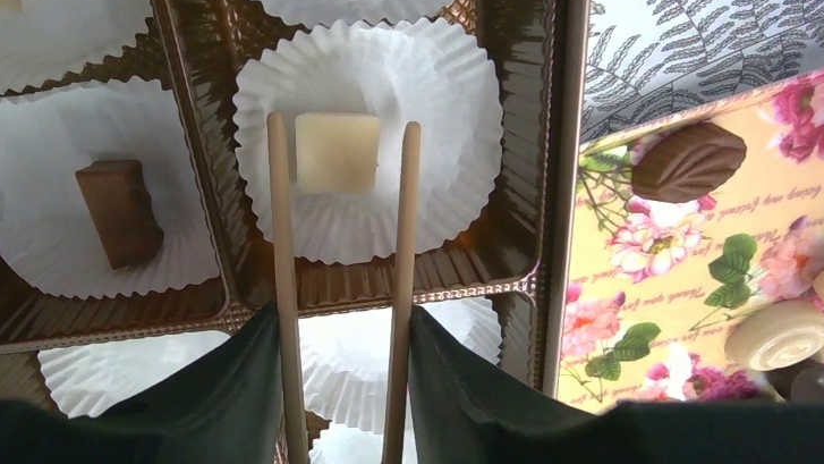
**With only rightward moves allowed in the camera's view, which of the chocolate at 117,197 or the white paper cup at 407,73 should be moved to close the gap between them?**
The chocolate

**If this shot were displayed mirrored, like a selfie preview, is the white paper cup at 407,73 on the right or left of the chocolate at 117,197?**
Left

